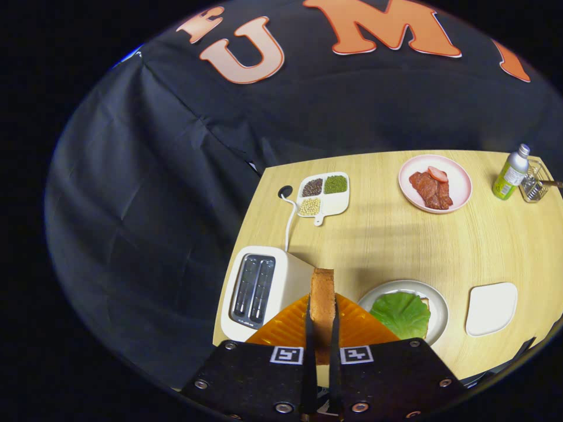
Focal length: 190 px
From the camera's point of view, which is nearer: the spot at column 434, row 275 or the table @ column 411, row 246? Tell me briefly. Should be the spot at column 434, row 275.
Please verify whether the lens is less than 50cm from the toaster @ column 262, row 289. Reply YES or NO. YES
The leafy greens @ column 400, row 312 and the toaster @ column 262, row 289: distance? Tell me briefly. About 26.4cm.
Depth order question: does the pink plate @ column 461, row 181 come after the leafy greens @ column 400, row 312 going away from the camera? Reply YES or NO. YES
Which is more close to camera, the divided dish @ column 325, row 196 or the round plate @ column 440, row 305? Tell me briefly. The nearer one is the round plate.
depth of the spot at column 174, row 200 relative to the spot at column 457, row 218, how much more
Tell me briefly. Approximately 51.1cm.
